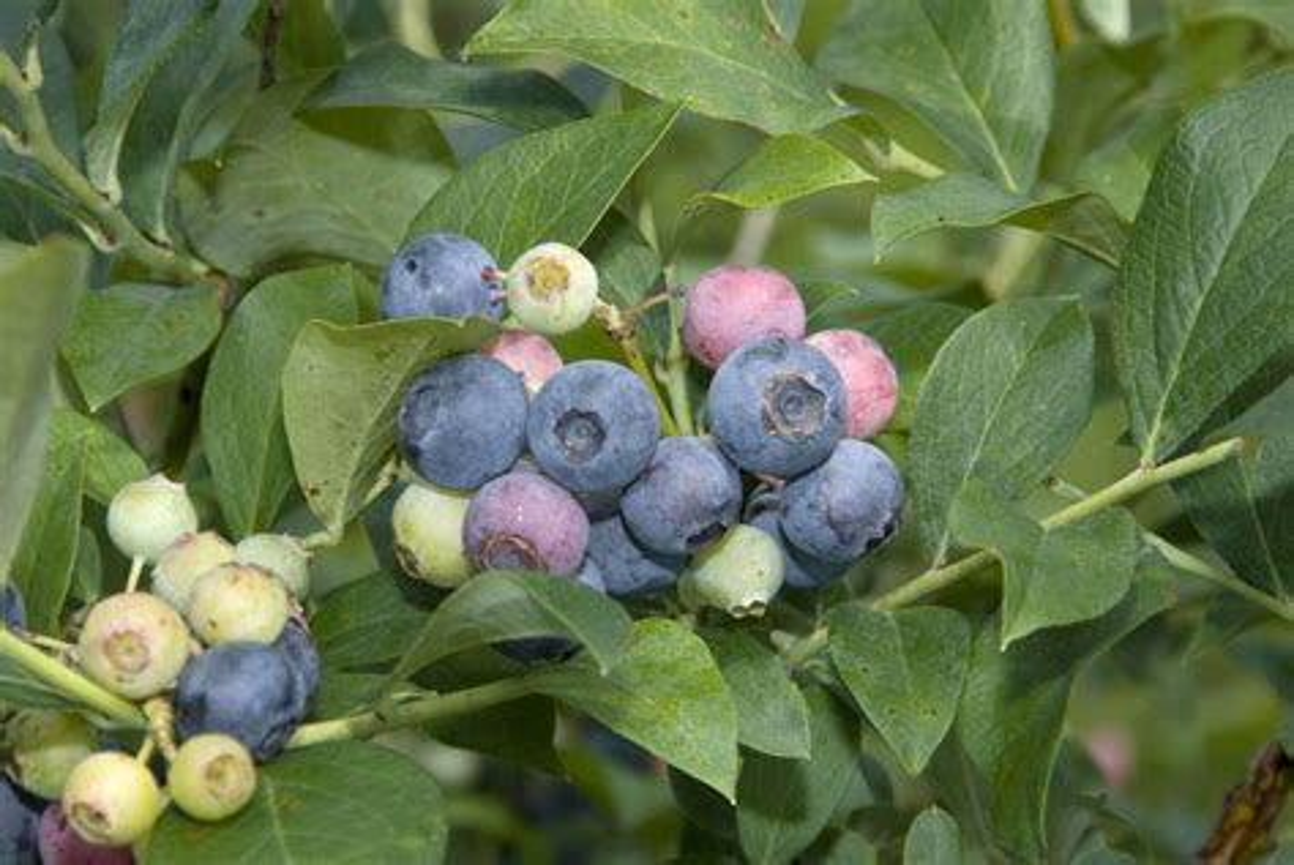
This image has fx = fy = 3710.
(1) Would a 3.3 cm slot accommodate the blueberry cluster at (x=612, y=448) widthwise?
Solution: No
(2) Sanity check: how long is the pink unripe berry at (x=738, y=312) really (centimetres)?
Solution: 1.5 cm
(3) In this picture, how far from the camera is the blueberry cluster at (x=612, y=448) (centimetres)?
Solution: 42.3 cm
(4) What depth does the camera see the shaded leaf at (x=544, y=184) at (centimetres)?
Solution: 45.8 cm
(5) How far does the camera sit from the berry stem at (x=410, y=713) (centimetres)?
Solution: 43.3 cm
(6) Next, the distance between the shaded leaf at (x=544, y=184) and the green leaf at (x=318, y=814). Answer in centimetres.
Solution: 9.2 cm
